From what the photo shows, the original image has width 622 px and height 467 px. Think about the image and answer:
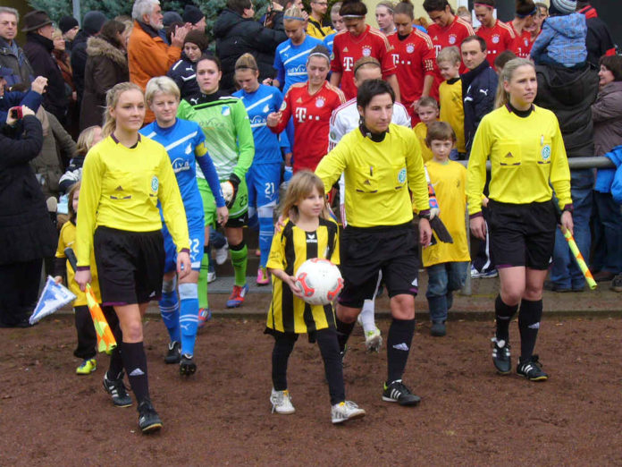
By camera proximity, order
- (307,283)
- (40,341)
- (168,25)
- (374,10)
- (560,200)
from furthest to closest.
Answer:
1. (374,10)
2. (168,25)
3. (40,341)
4. (560,200)
5. (307,283)

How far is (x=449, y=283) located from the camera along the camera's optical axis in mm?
15047

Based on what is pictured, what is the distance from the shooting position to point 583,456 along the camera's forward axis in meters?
9.52

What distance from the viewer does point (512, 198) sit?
471 inches

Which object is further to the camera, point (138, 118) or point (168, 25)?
point (168, 25)

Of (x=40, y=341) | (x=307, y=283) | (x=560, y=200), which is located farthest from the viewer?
(x=40, y=341)

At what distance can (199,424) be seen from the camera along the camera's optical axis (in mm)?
10859

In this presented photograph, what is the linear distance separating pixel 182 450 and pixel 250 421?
0.94 metres

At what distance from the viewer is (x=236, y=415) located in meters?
11.2

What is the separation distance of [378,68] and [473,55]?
3707mm

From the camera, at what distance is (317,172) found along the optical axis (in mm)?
11258

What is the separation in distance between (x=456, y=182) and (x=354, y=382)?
10.8 ft

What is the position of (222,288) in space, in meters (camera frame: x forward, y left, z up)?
(17.86, 0.93, -0.57)

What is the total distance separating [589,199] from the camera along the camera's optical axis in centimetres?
1664

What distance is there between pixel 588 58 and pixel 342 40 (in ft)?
8.95

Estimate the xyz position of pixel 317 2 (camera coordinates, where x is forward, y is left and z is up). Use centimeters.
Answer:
(2227, -9, 300)

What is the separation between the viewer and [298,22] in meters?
18.8

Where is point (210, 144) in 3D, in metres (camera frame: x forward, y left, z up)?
(15.98, 0.94, 0.83)

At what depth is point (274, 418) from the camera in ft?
36.2

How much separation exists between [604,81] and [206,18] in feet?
34.7

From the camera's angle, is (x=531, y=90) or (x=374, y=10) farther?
(x=374, y=10)

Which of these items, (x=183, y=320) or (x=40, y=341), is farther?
(x=40, y=341)

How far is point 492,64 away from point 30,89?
20.1 ft
